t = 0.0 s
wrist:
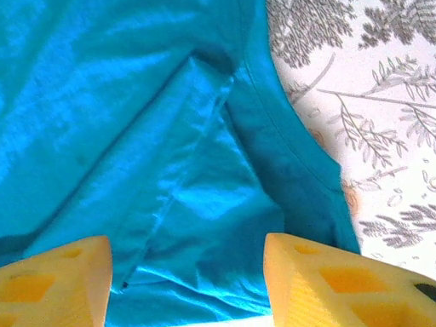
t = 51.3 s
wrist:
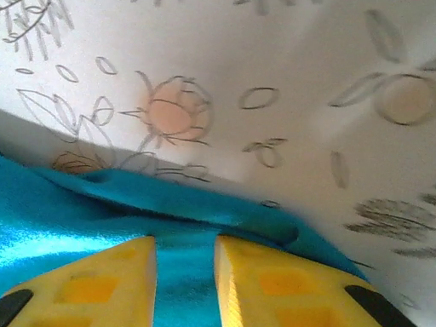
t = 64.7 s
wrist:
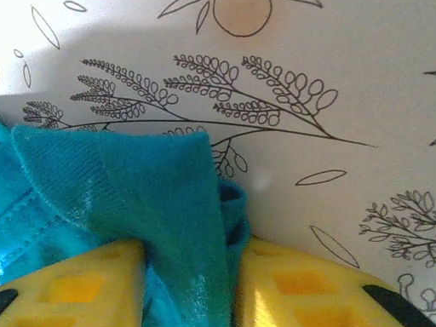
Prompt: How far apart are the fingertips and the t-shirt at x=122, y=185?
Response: ~1.4 inches

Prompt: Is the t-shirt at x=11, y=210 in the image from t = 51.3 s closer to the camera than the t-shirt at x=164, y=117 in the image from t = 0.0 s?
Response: yes

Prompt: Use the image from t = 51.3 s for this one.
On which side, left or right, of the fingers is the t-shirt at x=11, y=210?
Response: left

